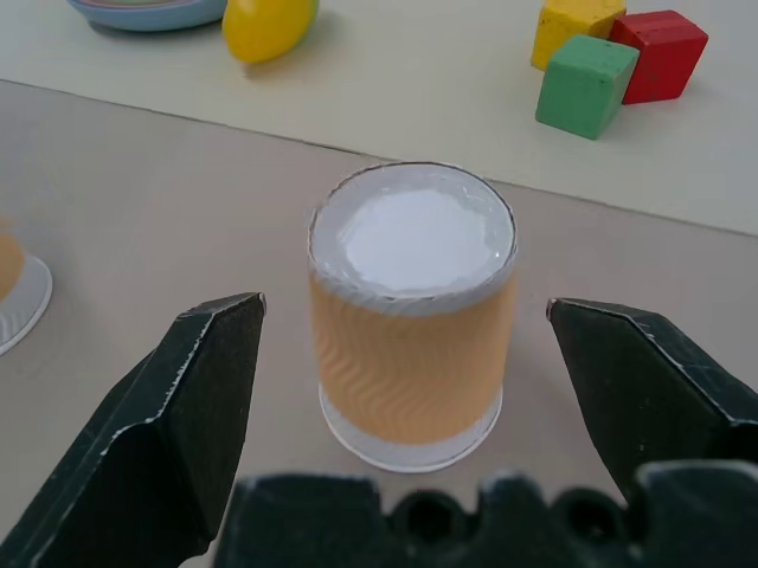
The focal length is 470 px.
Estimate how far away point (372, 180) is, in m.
0.143
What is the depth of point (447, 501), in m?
0.052
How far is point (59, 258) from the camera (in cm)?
24.5
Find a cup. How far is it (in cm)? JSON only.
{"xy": [412, 315], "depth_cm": 11.9}
